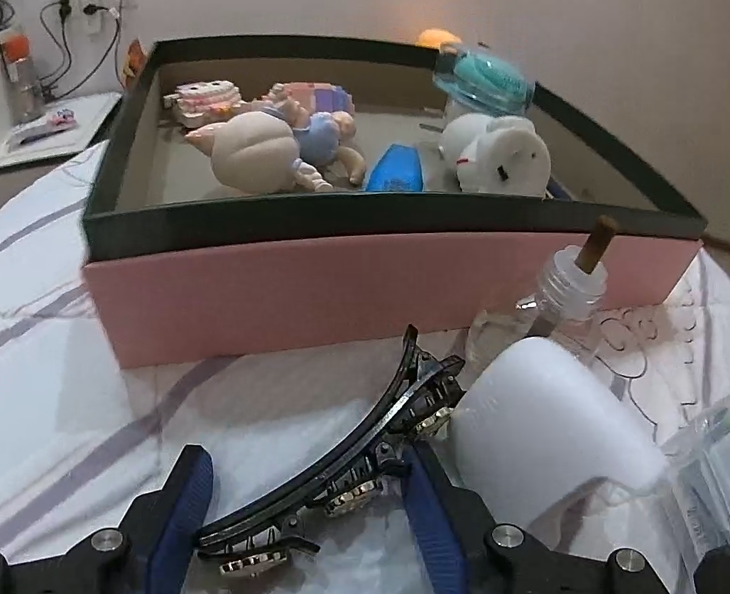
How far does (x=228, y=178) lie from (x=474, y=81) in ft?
0.516

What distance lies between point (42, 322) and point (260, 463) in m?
0.101

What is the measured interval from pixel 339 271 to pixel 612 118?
1.835 meters

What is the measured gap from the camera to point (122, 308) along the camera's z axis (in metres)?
0.111

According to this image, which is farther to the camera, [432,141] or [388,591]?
[432,141]

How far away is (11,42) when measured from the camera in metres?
0.712

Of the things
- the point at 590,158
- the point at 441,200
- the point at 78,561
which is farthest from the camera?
the point at 590,158

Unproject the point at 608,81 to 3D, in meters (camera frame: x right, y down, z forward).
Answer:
(0.958, -0.835, 1.340)

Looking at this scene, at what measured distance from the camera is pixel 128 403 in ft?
0.387

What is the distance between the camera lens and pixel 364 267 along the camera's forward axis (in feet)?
0.424

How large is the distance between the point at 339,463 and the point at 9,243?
0.186 meters

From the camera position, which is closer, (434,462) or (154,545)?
(154,545)

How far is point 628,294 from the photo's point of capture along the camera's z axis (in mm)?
194

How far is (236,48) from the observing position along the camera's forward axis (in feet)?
0.864

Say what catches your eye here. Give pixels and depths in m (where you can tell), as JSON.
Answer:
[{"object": "pink storage box", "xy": [370, 293], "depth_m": 0.138}, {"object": "small glass bottle", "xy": [572, 286]}, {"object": "doll", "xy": [313, 141], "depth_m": 0.199}, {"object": "black hair clip", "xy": [349, 443], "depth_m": 0.109}, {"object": "striped bedspread", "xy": [29, 414], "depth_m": 0.105}, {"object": "white plush", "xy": [491, 155], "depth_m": 0.197}]

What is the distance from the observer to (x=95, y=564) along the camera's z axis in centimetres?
5.6

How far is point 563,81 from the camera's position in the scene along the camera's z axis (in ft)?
4.357

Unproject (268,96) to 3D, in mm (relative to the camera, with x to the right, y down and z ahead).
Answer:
(-41, -92, 181)
